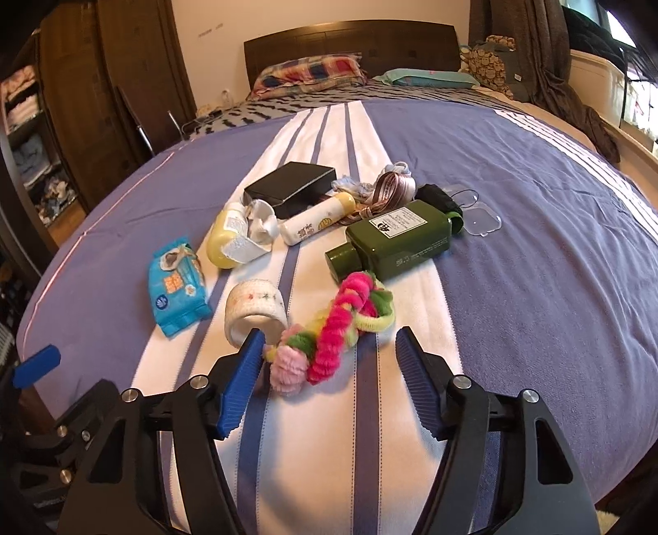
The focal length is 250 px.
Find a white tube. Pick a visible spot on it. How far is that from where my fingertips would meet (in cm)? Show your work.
Where the fingertips would meet: pixel (330, 341), depth ≈ 12.9 cm
White tube: pixel (317, 218), depth ≈ 19.7 cm
Ahead = object depth − fingertip depth = 19.7 − 12.9 = 6.8 cm
Right of the fingertips ≈ -1.0 cm
Down from the fingertips ≈ -7.8 cm
Straight-line distance = √(ahead² + right² + down²) = √(6.8² + (-1.0)² + (-7.8)²) = 10.4 cm
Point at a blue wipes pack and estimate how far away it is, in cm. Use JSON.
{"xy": [178, 284], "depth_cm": 16.4}
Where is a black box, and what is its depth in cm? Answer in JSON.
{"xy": [290, 187], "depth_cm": 22.7}
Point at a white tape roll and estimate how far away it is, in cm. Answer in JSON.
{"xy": [255, 315], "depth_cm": 12.0}
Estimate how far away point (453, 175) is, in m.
0.24
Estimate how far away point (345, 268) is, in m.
0.15
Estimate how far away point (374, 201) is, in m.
0.19
